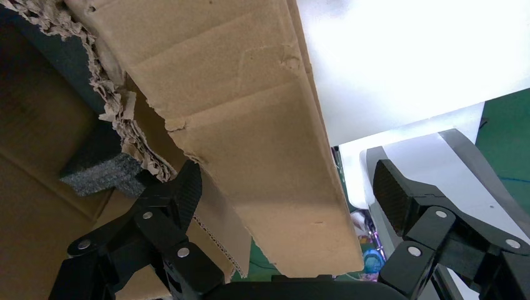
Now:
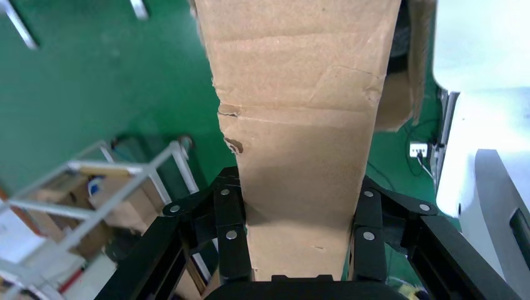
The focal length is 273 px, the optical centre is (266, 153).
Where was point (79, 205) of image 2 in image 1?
out of view
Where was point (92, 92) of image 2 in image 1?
out of view
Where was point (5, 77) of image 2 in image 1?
out of view
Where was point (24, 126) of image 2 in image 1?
out of view
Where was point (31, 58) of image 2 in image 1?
out of view
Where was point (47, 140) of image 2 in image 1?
out of view
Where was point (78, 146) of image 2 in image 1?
out of view
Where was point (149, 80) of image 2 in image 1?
out of view
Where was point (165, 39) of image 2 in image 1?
out of view
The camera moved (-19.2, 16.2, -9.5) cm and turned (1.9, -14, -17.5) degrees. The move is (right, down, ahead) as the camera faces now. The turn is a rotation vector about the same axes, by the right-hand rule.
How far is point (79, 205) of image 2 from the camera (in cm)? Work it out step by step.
In image 1: out of view, so can't triangulate
Depth: about 153.0 cm
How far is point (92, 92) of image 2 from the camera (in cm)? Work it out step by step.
In image 1: out of view, so can't triangulate
Depth: about 188.8 cm
